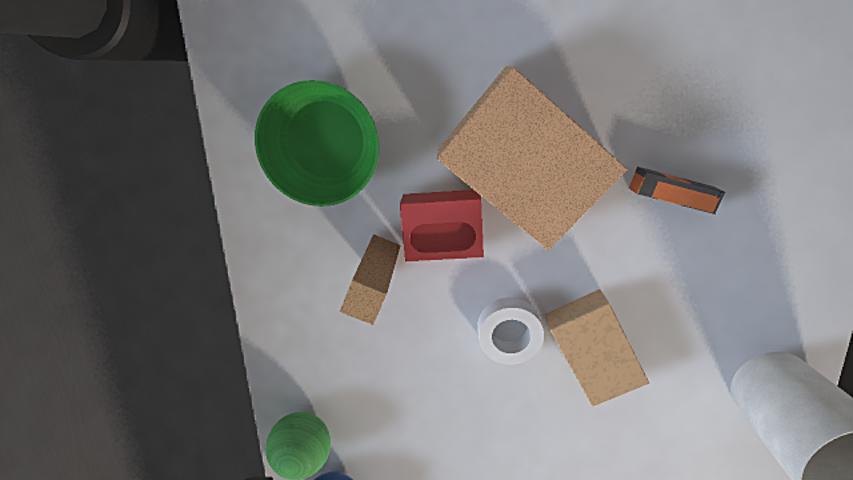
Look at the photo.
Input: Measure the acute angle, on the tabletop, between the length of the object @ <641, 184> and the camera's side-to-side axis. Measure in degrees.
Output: 14°
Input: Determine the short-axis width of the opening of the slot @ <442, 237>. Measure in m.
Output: 0.023 meters
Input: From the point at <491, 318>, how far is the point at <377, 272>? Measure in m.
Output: 0.114 meters
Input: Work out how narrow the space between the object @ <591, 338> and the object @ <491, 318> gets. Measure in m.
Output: 0.005 meters
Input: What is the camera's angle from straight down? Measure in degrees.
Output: 20°
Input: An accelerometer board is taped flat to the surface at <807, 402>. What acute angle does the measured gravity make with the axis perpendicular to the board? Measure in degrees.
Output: 88°
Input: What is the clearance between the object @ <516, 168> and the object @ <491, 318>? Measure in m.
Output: 0.061 meters
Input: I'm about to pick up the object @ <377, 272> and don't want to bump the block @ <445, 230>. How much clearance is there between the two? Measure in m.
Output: 0.006 meters
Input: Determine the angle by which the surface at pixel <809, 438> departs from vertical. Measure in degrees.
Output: 1°
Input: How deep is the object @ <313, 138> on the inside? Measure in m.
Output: 0.028 meters
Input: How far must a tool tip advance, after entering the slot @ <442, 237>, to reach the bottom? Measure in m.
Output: 0.007 meters
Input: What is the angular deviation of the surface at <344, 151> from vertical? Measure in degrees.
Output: 90°
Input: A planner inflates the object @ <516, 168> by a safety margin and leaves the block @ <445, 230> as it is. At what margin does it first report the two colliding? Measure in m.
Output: 0.004 meters
